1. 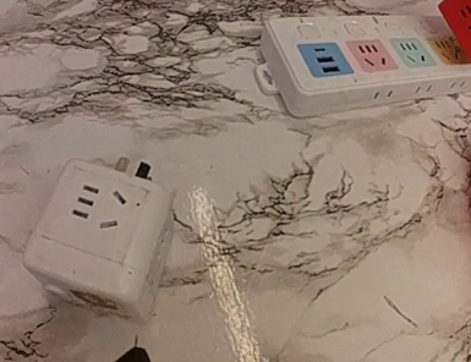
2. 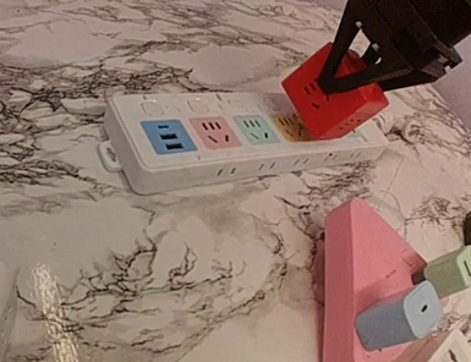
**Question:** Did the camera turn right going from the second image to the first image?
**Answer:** No.

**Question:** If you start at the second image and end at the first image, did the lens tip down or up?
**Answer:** Down.

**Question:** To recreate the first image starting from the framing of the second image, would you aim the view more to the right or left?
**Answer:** Left.

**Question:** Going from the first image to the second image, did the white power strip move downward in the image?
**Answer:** Yes.

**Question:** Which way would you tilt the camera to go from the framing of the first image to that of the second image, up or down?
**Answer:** Up.

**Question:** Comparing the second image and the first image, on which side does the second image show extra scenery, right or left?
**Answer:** Right.

